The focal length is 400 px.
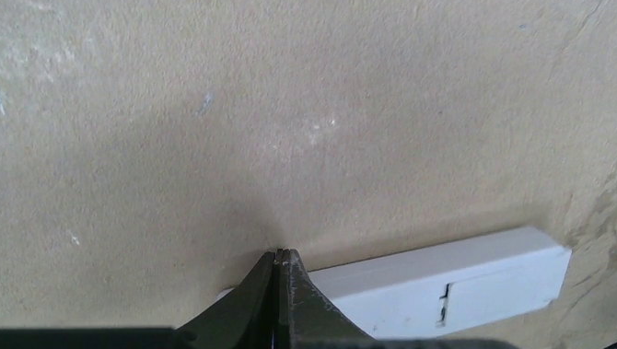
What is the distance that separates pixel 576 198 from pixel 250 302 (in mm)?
175

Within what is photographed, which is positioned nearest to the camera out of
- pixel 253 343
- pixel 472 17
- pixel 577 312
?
pixel 253 343

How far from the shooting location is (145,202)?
0.431ft

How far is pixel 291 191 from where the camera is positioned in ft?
0.477

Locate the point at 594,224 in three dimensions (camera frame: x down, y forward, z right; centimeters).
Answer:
(2.6, 20.2, 14.7)

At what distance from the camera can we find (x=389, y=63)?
0.451 feet

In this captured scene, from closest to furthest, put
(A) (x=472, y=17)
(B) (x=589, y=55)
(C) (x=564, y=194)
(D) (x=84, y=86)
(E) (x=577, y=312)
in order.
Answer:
(D) (x=84, y=86) → (A) (x=472, y=17) → (B) (x=589, y=55) → (C) (x=564, y=194) → (E) (x=577, y=312)

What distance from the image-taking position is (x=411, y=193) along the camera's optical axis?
0.161 m

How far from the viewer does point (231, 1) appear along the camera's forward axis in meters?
0.116

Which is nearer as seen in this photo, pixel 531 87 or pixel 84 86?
pixel 84 86

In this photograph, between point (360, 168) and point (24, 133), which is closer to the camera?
point (24, 133)

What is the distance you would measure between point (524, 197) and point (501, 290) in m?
0.044

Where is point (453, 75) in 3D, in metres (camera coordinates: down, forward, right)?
(-0.036, 0.146, 0.053)

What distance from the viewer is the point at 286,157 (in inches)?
5.51

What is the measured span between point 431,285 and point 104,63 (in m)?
0.139

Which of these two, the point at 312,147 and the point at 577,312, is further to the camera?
the point at 577,312

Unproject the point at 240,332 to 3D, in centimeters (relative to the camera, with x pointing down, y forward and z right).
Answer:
(3.0, 7.3, -1.3)

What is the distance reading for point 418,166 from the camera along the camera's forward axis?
157 mm

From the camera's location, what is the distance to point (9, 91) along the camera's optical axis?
0.109m

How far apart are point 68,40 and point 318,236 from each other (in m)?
0.104

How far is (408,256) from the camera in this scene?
167 mm

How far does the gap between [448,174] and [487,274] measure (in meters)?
0.045
